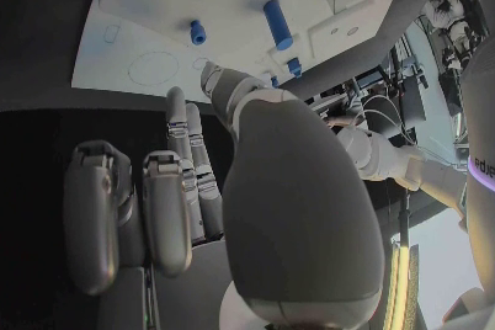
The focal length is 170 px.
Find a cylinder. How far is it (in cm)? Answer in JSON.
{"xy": [276, 19], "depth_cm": 13.3}
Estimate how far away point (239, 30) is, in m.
0.175
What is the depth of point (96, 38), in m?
0.113
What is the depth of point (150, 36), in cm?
14.3
